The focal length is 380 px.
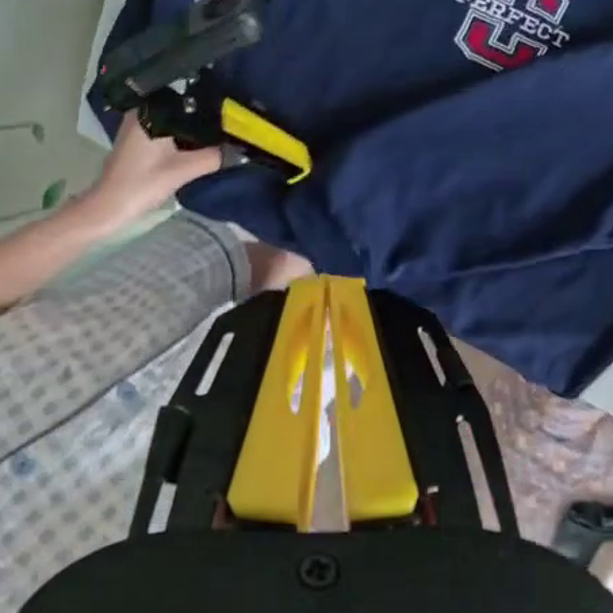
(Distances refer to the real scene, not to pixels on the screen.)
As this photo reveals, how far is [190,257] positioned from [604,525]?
94.2cm

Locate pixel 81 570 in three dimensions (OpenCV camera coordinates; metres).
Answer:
(-0.035, 0.042, 0.046)

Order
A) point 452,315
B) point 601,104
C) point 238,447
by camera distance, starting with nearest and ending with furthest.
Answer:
1. point 238,447
2. point 601,104
3. point 452,315

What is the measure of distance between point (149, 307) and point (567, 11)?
0.471m

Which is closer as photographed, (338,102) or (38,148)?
(338,102)

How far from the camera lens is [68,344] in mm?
295

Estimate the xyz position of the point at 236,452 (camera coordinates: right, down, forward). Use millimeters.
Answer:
(-14, 28, 70)

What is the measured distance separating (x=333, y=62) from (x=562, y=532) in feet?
3.221

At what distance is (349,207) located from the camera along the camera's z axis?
0.330 m

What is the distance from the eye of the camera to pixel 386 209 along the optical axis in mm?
323

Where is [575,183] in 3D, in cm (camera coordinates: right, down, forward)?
(22.8, -10.0, 26.0)

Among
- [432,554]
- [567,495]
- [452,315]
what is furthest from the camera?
[567,495]

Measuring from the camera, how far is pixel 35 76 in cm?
38.6

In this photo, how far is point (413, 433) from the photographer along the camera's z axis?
0.071 metres

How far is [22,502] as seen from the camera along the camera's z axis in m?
0.208

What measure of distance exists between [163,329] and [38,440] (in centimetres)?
15.4

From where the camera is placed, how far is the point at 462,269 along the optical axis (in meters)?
0.322

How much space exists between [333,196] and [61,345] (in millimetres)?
275

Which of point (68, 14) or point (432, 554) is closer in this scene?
point (432, 554)

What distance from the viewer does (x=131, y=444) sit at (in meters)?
0.278

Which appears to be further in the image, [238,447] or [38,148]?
[38,148]

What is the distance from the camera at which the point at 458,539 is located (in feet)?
0.161
